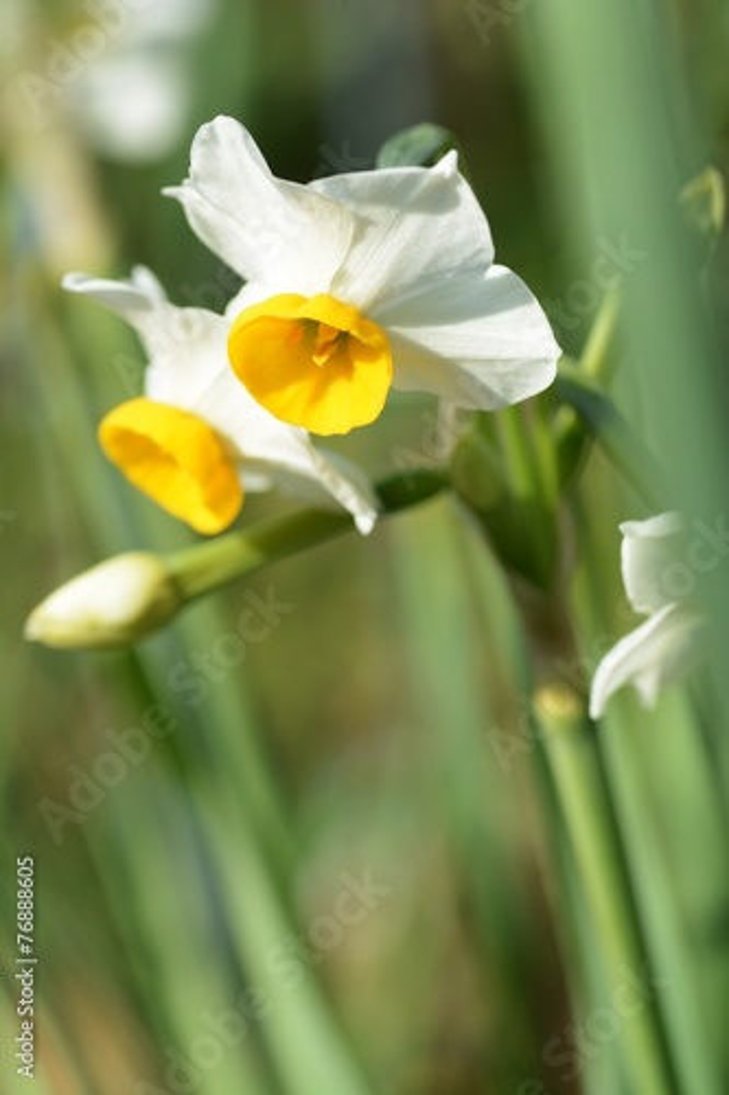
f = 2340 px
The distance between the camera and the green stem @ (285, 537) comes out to 9 inches.
